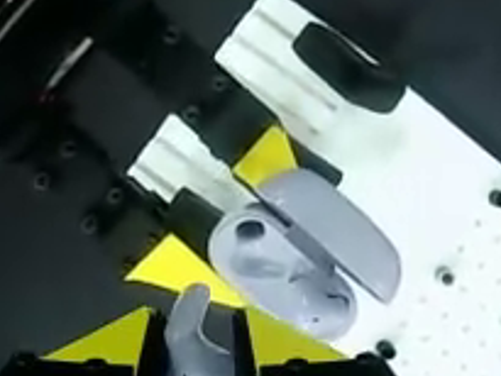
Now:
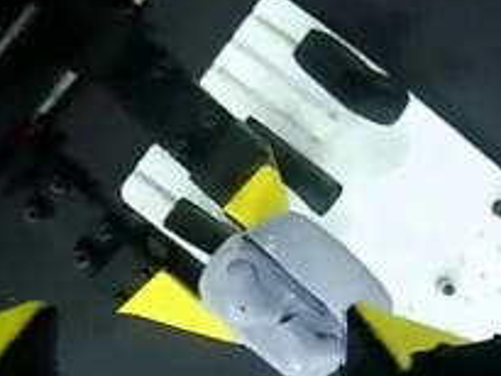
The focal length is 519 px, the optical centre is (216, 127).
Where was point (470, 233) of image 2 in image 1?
[468, 222]
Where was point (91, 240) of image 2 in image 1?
[100, 204]
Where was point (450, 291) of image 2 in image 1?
[449, 281]
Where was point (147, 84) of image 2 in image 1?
[159, 50]
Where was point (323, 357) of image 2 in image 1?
[334, 317]
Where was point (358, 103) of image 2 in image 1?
[355, 93]
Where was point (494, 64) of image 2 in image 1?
[488, 58]
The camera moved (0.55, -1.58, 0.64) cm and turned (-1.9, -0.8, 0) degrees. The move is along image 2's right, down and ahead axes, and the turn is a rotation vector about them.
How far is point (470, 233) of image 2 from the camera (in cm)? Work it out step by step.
Same point in image 1: (468, 222)
Lens distortion: too large to triangulate
Depth ≈ 29.1 cm
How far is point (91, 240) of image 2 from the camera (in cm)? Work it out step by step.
Same point in image 1: (100, 204)
Lens distortion: too large to triangulate
Depth ≈ 14.8 cm
